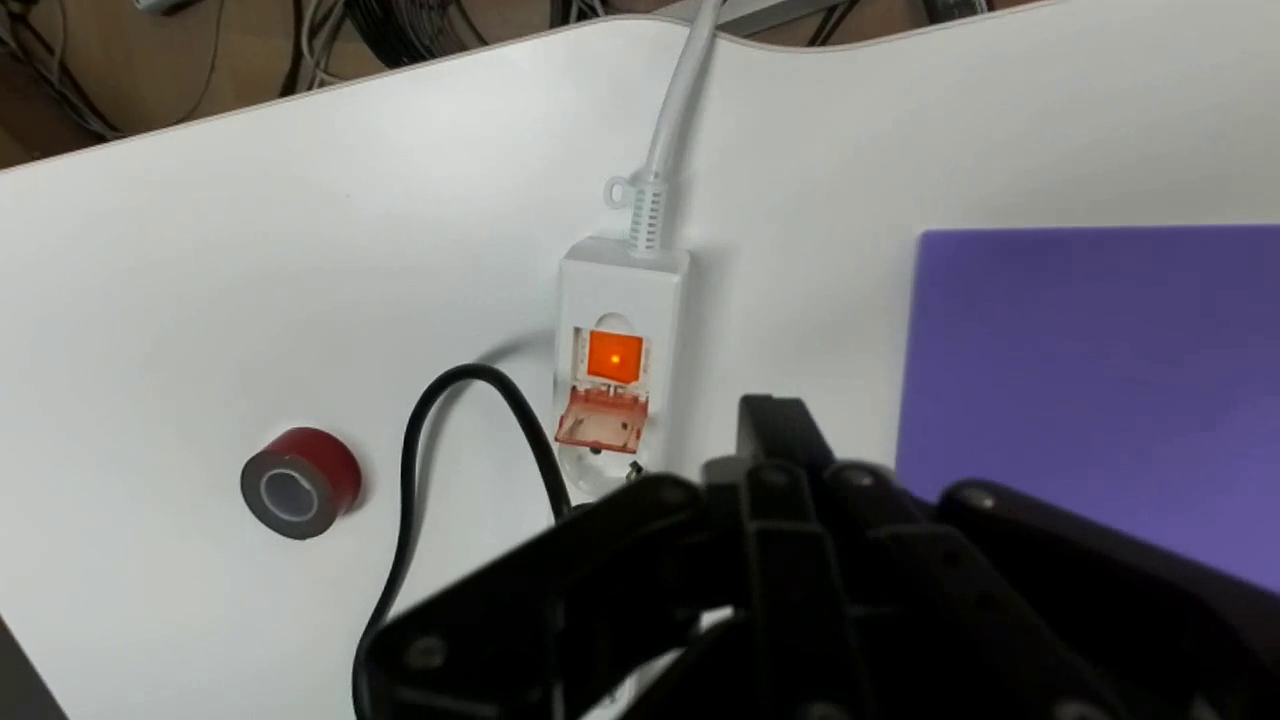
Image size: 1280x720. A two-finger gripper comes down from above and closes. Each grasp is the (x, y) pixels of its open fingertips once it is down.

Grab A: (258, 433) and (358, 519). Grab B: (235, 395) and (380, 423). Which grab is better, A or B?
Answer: A

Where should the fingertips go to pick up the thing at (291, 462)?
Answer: [[255, 426], [361, 523]]

